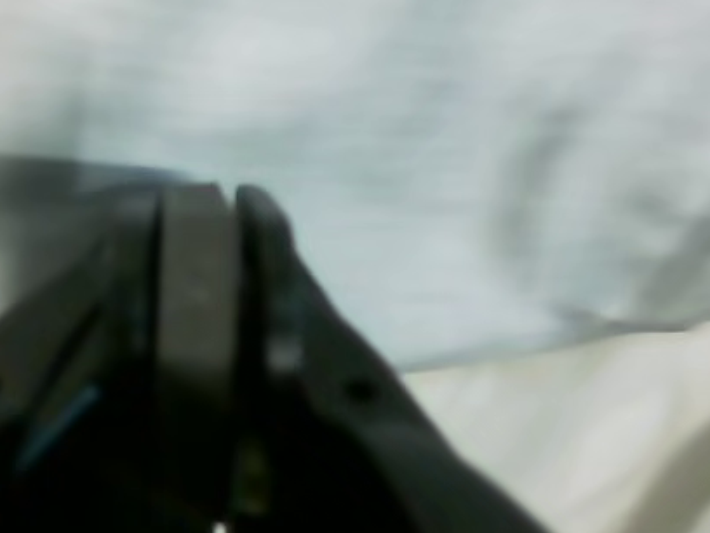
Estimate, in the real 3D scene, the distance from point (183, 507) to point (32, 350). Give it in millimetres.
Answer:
~23 millimetres
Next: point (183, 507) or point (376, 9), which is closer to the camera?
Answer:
point (183, 507)
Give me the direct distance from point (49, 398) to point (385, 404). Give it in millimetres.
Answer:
~31 millimetres
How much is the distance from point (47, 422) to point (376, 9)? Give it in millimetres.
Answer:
~116 millimetres
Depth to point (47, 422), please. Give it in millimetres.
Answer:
~83 millimetres
